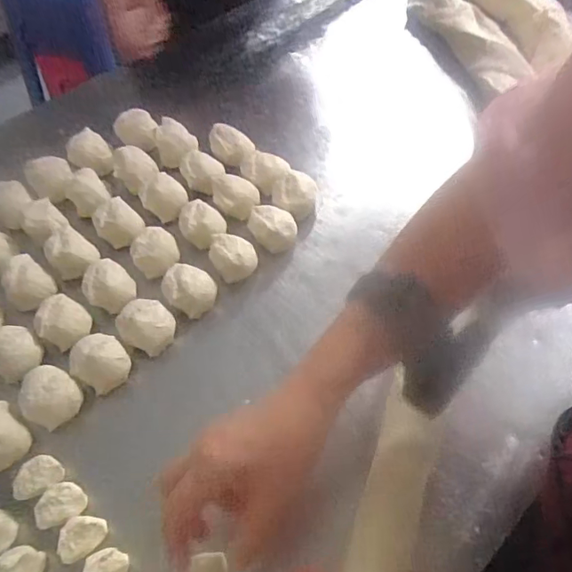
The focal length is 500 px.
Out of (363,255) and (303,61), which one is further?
(303,61)

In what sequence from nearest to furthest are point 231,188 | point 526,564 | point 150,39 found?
point 526,564, point 231,188, point 150,39

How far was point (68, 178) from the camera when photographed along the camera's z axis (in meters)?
0.590

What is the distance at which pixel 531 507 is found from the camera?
384mm

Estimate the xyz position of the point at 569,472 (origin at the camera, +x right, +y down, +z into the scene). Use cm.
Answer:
(21.4, 14.0, 35.3)

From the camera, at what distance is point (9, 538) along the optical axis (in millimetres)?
402

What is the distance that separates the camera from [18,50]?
181.9 cm

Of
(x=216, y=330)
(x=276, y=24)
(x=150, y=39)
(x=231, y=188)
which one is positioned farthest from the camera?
(x=276, y=24)

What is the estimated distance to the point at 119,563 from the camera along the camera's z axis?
14.61 inches

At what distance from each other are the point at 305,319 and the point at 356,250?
11.0 centimetres

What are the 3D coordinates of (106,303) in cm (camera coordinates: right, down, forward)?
(-17.9, 2.0, 51.7)

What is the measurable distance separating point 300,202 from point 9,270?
306mm

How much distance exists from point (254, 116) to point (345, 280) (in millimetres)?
287

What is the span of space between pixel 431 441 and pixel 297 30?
2.398 feet

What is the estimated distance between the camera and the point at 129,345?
0.494m

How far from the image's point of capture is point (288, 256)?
21.81 inches

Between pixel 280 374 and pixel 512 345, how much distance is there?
0.230 metres

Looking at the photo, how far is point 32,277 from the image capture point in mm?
522

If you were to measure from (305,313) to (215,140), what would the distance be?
256 mm

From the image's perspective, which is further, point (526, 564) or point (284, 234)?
point (284, 234)

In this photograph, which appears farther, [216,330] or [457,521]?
[216,330]

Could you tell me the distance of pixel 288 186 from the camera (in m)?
0.575

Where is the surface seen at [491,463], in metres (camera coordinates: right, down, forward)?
(0.175, 0.151, 0.404)
